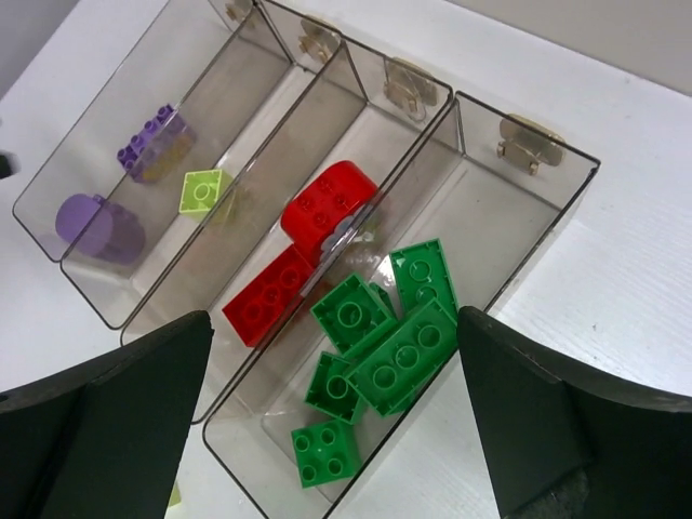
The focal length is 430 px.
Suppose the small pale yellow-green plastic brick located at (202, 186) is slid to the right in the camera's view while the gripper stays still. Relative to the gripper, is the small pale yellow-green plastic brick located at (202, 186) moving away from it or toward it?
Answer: toward it
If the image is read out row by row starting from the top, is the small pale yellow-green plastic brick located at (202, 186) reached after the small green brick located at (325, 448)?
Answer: no
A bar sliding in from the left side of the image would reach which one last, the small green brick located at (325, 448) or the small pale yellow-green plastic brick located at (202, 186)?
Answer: the small green brick
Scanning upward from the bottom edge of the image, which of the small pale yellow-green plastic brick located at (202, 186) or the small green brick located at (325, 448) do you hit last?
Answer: the small pale yellow-green plastic brick
